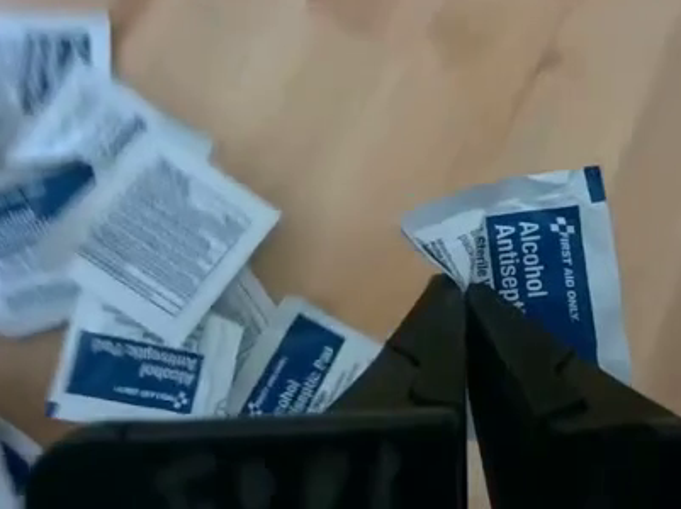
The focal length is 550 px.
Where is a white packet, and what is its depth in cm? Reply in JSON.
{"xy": [129, 379], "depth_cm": 16.0}
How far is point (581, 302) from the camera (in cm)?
10.8
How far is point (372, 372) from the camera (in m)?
0.069
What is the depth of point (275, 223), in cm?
18.5
